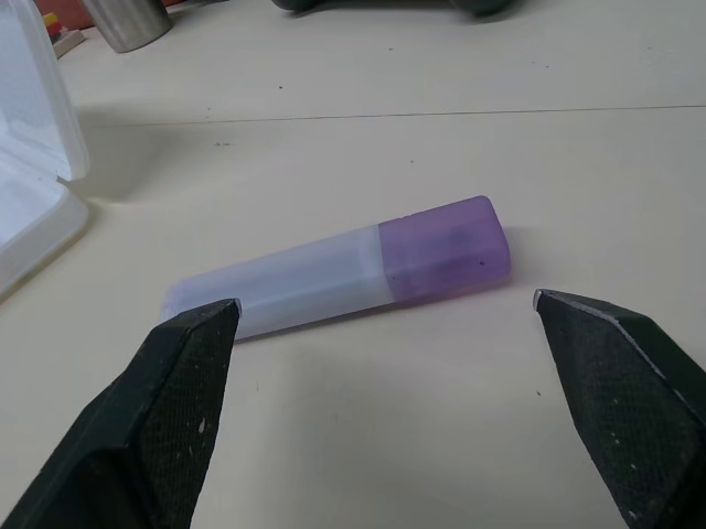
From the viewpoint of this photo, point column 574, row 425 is 8.8 cm away.
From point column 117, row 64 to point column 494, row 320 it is 46.1 cm.
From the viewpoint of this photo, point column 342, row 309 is 13.0 cm away.
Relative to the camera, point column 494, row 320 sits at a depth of 11.9 cm.
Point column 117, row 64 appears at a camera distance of 42.6 cm.
